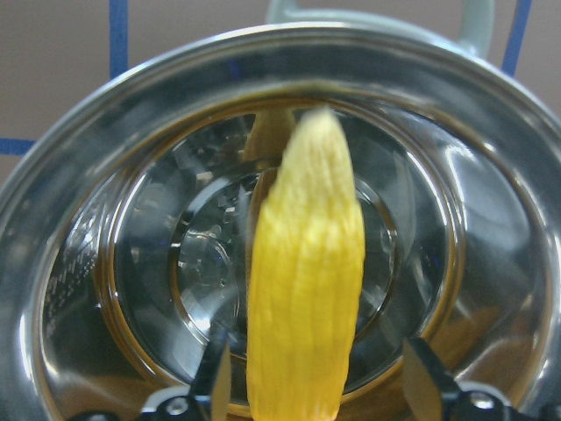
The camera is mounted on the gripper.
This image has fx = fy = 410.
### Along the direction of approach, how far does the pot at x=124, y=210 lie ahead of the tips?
0.050 m

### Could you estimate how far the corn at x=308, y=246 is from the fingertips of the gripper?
0.044 m

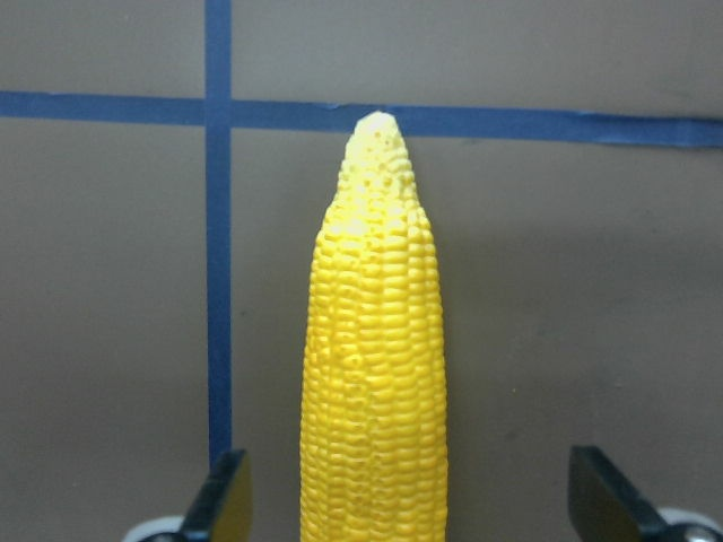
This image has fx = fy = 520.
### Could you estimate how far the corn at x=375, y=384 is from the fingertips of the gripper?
0.027 m

